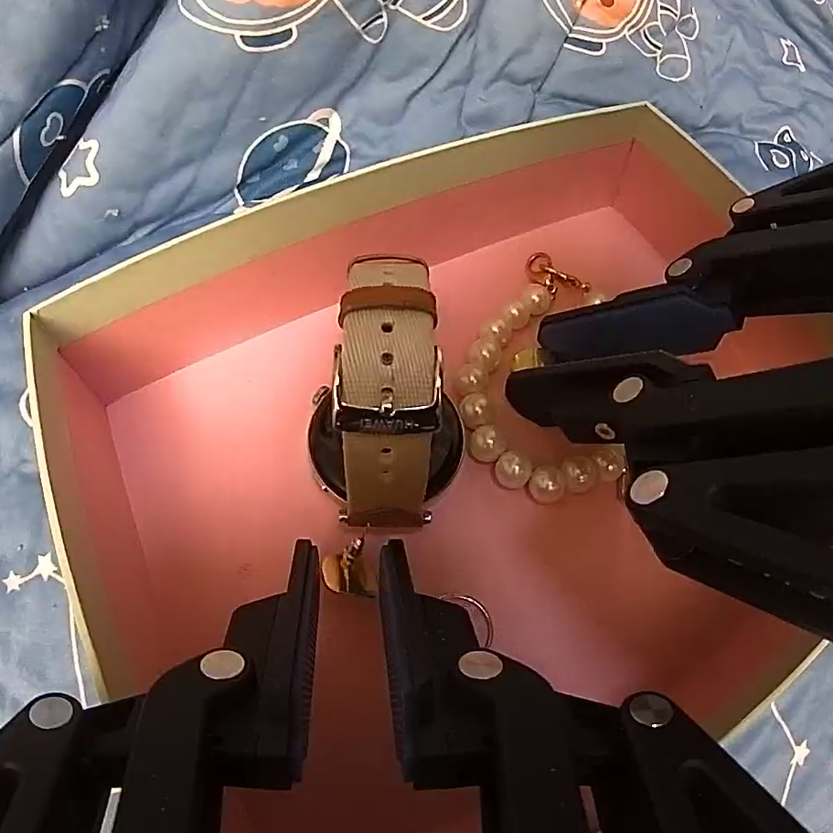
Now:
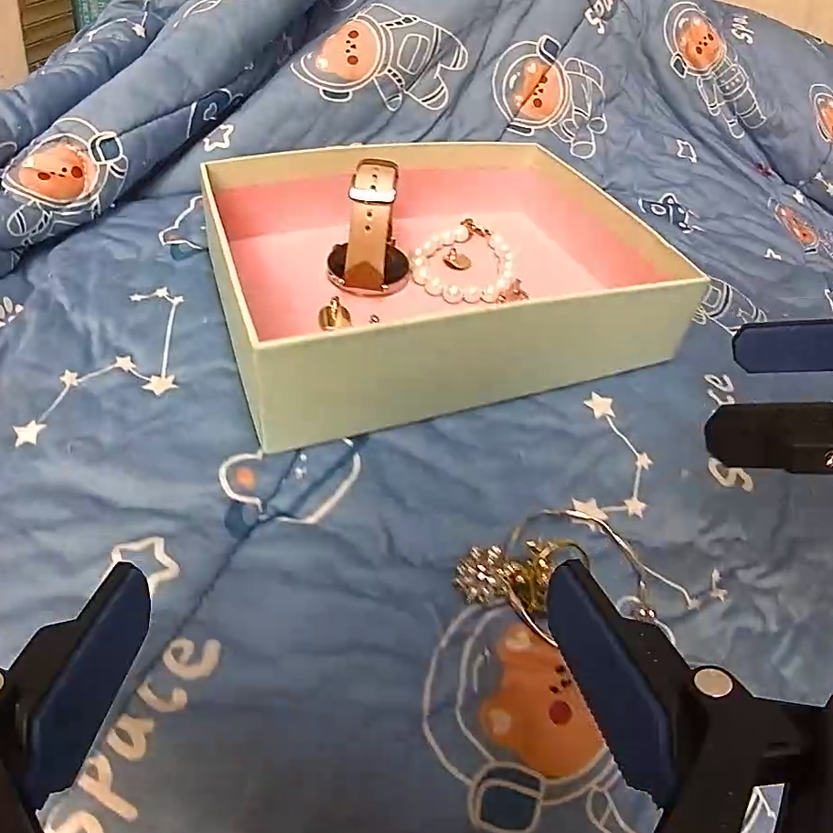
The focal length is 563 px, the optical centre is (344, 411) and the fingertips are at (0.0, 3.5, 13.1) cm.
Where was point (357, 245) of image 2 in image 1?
[370, 489]
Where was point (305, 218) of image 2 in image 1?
[247, 324]
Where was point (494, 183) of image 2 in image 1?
[574, 179]
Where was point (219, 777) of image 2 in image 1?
out of view
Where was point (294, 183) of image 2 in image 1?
[214, 280]
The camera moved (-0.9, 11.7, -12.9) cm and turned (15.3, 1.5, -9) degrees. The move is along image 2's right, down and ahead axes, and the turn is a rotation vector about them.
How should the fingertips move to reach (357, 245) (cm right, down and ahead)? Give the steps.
Match in image 1: (370, 489)
Lens distortion: small
Without the rotation = (370, 489) rotated by (-15.3, -1.5, 9) degrees = (331, 654)
Disparity in y = 654 - 245 = 409 px
Pixels from centre = 654 - 411 = 243 px
Depth = (focal length · move down - pixels from centre · move ahead) / disparity = (563 · 11.7 - 243 · (-12.9)) / 409 = (6587.1 - (-3134.7)) / 409 = 9721.8 / 409 = 23.8 cm
Right of the camera ≈ 0.6 cm
Down from the camera ≈ -7.2 cm
From the fingertips = (right, down, depth) - fingertips = (0.6, -7.2, 23.8) - (0.0, 3.5, 13.1) = (0.6, -10.7, 10.7) cm
Between the fingers? no
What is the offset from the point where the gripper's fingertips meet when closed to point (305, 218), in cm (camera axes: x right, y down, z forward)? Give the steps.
Match in image 1: (247, 324)
Lens distortion: small
Without the rotation = (247, 324) rotated by (-15.3, -1.5, 9) degrees = (236, 459)
Disparity in y = 459 - 218 = 241 px
Pixels from centre = 459 - 411 = 48 px
Depth = (focal length · move down - pixels from centre · move ahead) / disparity = (563 · 11.7 - 48 · (-12.9)) / 241 = (6587.1 - (-619.2)) / 241 = 7206.3 / 241 = 29.9 cm
Right of the camera ≈ -2.1 cm
Down from the camera ≈ -10.7 cm
From the fingertips = (right, down, depth) - fingertips = (-2.1, -10.7, 29.9) - (0.0, 3.5, 13.1) = (-2.1, -14.2, 16.8) cm
Between the fingers? no
